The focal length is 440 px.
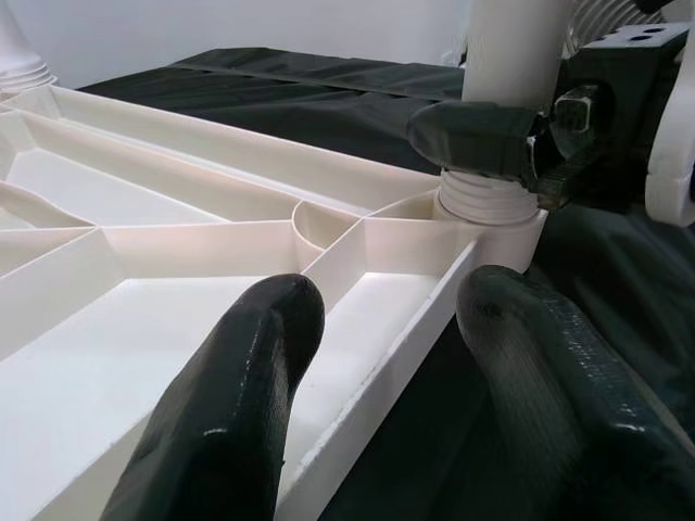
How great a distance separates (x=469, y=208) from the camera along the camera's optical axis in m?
0.184

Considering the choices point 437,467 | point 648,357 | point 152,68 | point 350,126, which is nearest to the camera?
point 437,467

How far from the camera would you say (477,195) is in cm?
17.9

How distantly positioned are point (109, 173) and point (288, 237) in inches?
7.11

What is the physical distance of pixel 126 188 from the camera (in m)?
0.294

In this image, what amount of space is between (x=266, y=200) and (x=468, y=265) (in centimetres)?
11.1

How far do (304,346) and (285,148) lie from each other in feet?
0.622

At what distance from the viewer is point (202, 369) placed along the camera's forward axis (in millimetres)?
63

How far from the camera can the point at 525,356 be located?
7.0 centimetres

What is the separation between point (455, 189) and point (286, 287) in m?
0.117

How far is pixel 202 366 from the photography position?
0.064 metres

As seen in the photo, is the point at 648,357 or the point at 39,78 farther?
the point at 39,78

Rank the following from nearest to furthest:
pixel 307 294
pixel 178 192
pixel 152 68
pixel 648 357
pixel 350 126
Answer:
pixel 307 294
pixel 648 357
pixel 178 192
pixel 350 126
pixel 152 68

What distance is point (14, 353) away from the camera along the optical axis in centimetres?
17.4

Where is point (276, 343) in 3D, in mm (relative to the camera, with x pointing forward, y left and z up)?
(73, 12, -14)

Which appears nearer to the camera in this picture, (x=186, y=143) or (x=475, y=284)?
(x=475, y=284)

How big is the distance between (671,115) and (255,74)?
519 millimetres

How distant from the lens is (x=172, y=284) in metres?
0.205

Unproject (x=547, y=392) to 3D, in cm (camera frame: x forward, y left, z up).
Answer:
(6.3, -2.8, -1.9)

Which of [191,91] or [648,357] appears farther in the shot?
[191,91]

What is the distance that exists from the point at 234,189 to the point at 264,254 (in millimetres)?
62

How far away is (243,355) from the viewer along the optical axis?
0.212 feet

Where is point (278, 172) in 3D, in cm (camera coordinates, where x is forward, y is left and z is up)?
(26.4, 4.3, 5.2)
